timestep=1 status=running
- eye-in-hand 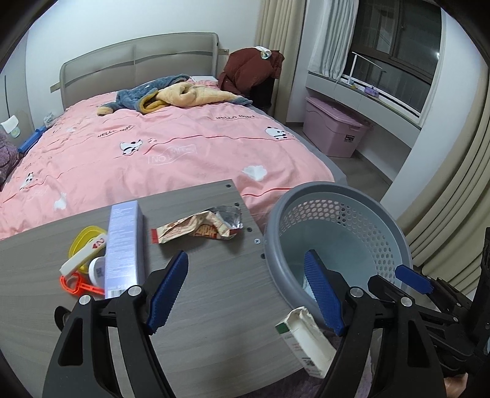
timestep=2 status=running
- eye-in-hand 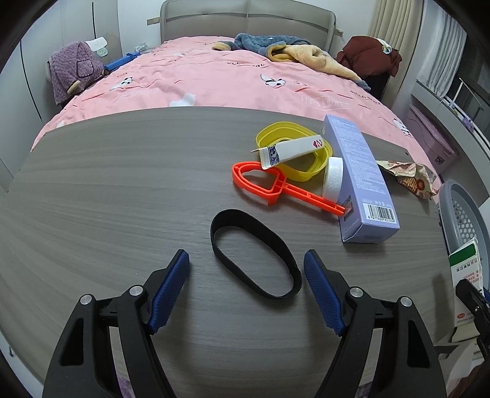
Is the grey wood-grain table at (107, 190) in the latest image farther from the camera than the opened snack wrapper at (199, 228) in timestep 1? Nope.
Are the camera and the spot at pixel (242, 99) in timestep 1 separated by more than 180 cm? Nope.
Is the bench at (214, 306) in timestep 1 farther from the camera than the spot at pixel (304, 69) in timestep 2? Nope.
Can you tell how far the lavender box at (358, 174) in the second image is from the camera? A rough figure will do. 14 cm.
